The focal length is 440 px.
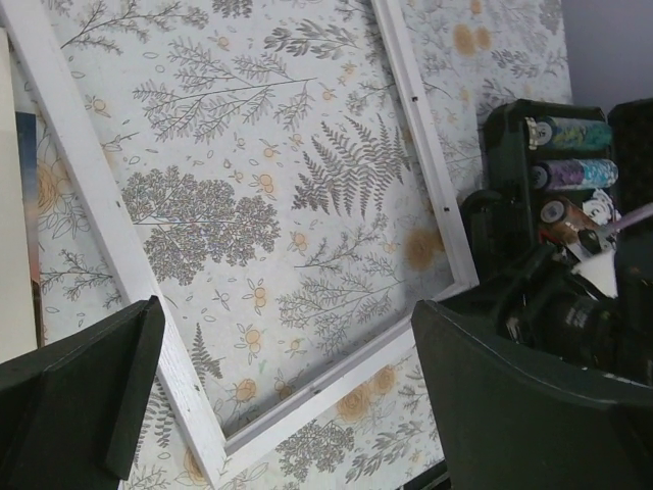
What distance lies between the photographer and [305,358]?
0.392m

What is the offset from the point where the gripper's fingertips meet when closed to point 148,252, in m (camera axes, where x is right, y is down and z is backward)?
(-0.118, -0.015, -0.166)

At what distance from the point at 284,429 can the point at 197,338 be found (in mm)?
108

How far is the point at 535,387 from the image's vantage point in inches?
3.06

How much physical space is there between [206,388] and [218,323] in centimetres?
5.2

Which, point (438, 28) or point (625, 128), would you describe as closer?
point (438, 28)

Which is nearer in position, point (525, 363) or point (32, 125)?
point (525, 363)

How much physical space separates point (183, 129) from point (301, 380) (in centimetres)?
23.5

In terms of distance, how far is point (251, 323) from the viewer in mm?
361

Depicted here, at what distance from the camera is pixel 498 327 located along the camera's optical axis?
37.7cm

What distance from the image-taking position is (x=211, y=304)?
34.2 cm

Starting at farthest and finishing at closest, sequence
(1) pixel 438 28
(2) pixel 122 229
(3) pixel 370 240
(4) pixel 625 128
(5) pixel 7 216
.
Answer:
(4) pixel 625 128 > (1) pixel 438 28 > (3) pixel 370 240 > (2) pixel 122 229 > (5) pixel 7 216

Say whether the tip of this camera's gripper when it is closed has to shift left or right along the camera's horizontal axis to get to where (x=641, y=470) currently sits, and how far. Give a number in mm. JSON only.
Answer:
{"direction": "right", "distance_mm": 54}

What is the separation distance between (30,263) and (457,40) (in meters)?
0.507

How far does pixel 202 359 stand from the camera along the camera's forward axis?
0.336 m

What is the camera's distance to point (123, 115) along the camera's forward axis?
30.8 centimetres

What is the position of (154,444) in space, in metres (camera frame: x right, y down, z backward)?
(-0.127, 0.147, -0.311)

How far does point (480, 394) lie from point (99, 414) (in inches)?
3.41

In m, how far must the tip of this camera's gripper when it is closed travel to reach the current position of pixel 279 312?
0.234

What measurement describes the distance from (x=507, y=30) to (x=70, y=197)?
57.3 centimetres

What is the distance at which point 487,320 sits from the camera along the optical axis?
0.384 m

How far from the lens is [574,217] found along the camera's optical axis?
0.507 m

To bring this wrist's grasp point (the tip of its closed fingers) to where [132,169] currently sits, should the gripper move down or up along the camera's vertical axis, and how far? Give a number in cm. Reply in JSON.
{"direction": "up", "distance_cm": 7.5}

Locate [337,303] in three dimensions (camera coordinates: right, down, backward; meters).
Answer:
(0.009, 0.055, -0.415)

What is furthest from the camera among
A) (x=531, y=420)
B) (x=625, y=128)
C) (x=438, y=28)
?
(x=625, y=128)

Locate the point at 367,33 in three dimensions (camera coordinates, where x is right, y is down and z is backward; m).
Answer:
(0.041, -0.215, -0.451)

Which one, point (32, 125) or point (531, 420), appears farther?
point (32, 125)
